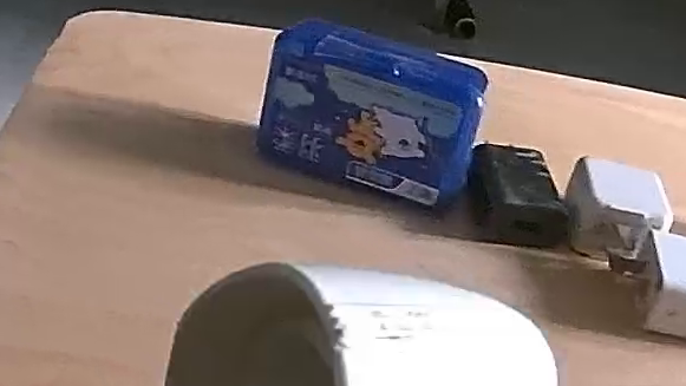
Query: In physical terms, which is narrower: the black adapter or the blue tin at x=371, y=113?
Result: The black adapter
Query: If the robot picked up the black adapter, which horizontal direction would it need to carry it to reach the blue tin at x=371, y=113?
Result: Left
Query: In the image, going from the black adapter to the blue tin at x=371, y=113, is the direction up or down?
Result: Up
